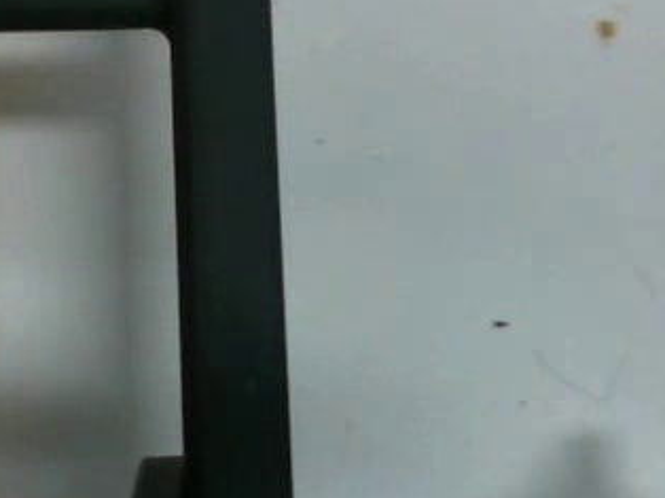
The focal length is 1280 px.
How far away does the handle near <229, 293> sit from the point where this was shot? About 5.8 inches
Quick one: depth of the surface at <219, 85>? About 6.0 inches
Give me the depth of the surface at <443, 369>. About 9.5 inches
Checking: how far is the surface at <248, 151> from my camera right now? About 6.0 inches
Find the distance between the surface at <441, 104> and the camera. About 9.9 inches
